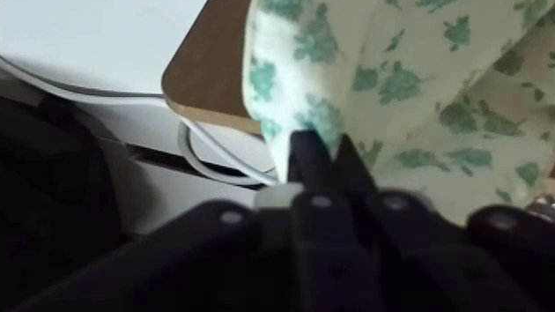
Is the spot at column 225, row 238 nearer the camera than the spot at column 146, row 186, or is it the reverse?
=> The spot at column 225, row 238
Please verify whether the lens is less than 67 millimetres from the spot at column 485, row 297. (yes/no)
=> No
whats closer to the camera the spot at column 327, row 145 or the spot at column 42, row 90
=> The spot at column 327, row 145
